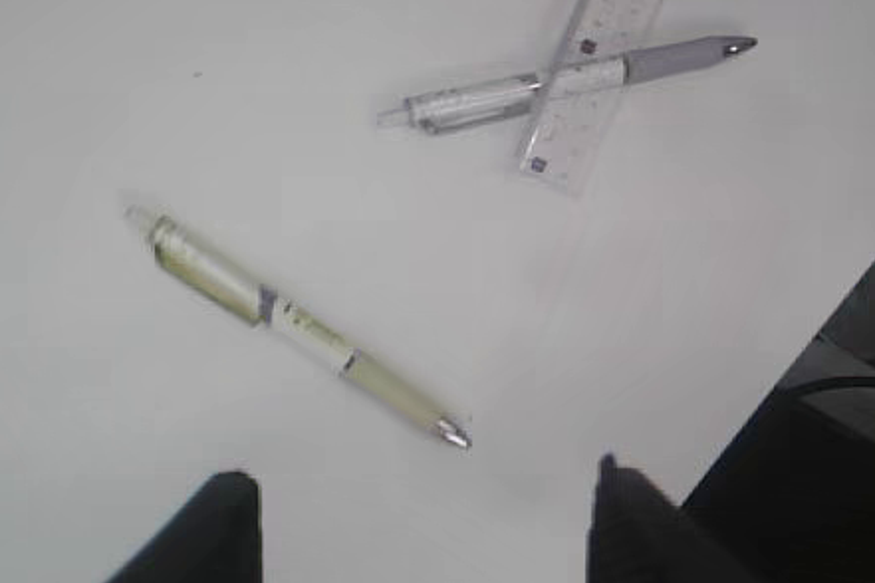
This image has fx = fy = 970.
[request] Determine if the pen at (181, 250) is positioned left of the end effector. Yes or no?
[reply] yes
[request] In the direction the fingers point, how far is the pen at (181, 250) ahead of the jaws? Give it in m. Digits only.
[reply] 0.224
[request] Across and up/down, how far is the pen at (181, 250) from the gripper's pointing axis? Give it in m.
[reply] left by 0.084, down by 0.040
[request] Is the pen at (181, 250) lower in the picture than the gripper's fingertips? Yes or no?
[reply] no
